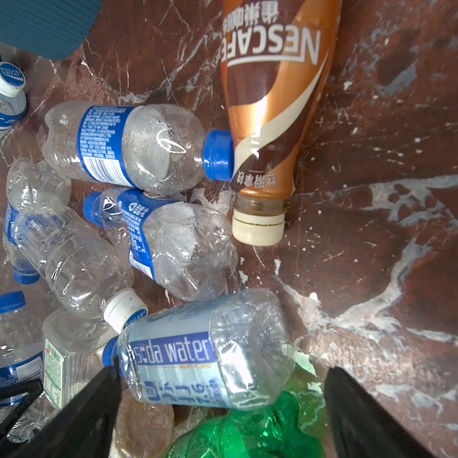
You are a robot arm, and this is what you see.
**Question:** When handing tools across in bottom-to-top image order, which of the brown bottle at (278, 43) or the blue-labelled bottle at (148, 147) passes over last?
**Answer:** the brown bottle

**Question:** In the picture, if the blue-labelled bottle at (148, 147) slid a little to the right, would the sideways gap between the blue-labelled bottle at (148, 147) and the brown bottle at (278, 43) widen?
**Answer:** no

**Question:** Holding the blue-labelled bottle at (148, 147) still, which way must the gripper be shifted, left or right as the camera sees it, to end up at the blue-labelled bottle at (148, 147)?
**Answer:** left

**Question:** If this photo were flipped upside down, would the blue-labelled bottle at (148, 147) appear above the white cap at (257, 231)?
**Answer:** no

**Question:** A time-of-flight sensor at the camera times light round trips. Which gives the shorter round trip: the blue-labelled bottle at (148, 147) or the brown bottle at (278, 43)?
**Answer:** the brown bottle

